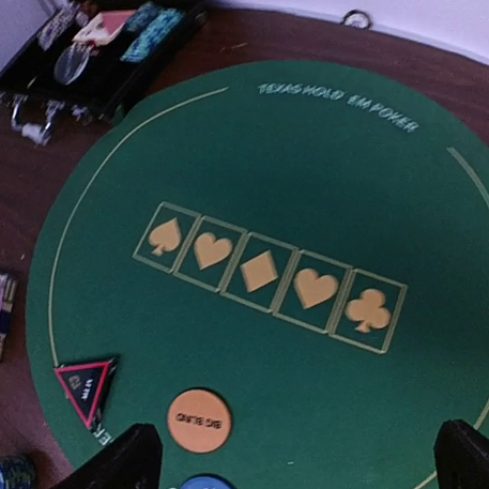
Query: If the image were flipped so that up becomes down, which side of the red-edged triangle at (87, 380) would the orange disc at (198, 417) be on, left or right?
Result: right
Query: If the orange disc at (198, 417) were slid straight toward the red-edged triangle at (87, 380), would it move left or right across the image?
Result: left
